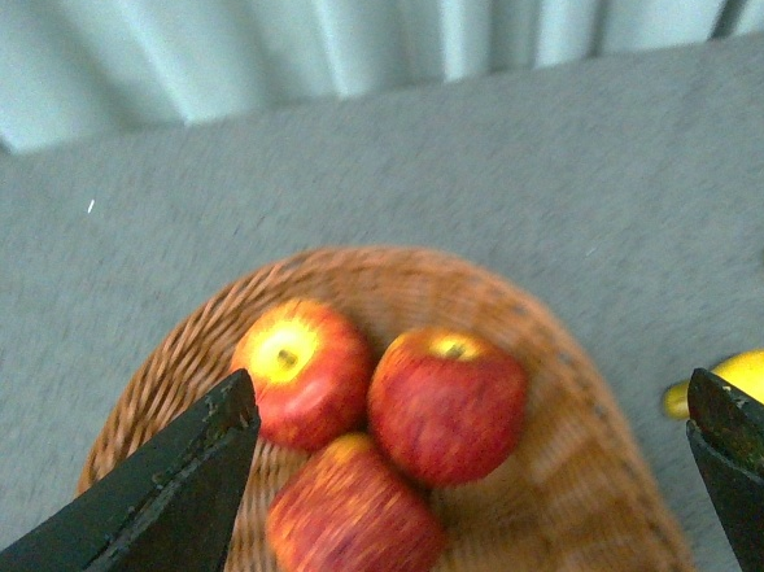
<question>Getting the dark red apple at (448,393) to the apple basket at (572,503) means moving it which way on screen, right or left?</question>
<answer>right</answer>
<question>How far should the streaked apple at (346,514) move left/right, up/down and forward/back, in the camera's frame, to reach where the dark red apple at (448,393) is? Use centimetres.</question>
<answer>3.9 to the right, 4.3 up, 1.2 forward</answer>
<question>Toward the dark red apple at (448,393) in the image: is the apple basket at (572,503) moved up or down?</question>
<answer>up</answer>
